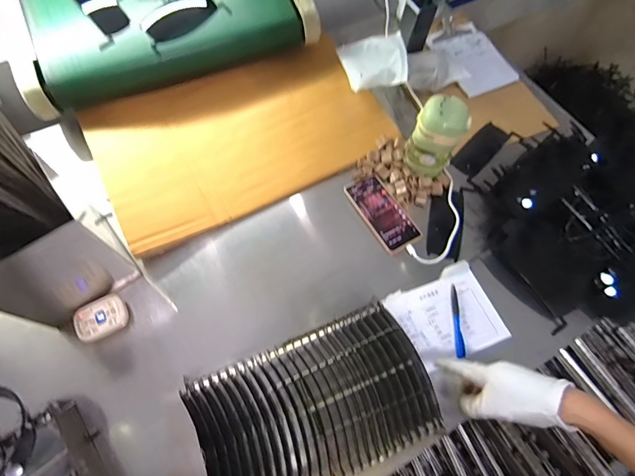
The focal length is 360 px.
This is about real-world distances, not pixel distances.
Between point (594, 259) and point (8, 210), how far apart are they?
902 millimetres

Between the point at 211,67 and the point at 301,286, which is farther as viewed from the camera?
the point at 211,67

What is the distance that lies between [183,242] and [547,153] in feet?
2.425

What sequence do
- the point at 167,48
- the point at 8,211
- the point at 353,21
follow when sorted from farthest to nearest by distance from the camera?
the point at 353,21, the point at 167,48, the point at 8,211

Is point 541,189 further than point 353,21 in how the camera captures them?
No

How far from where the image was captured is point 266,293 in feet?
2.152

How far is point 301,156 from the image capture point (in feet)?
2.536

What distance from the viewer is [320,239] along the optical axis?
2.257 ft

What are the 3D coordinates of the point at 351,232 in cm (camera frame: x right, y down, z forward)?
(6.3, -1.2, 68.4)

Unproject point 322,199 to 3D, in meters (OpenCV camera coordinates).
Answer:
(0.009, -0.076, 0.713)

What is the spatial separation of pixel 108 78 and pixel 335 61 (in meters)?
0.473

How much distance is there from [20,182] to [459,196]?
0.718 m

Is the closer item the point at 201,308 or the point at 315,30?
the point at 201,308

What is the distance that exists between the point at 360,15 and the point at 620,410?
3.752ft

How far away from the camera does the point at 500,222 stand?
0.668 meters

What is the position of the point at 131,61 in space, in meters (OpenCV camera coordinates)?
(-0.361, -0.342, 0.685)

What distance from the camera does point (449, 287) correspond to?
0.638 metres

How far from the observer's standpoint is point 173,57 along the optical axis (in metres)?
0.708

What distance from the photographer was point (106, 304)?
59.1 centimetres

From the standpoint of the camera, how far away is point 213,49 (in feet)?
2.400

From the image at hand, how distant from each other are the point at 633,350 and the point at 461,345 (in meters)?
0.359

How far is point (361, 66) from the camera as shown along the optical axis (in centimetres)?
77.7

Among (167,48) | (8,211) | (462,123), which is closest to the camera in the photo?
(8,211)
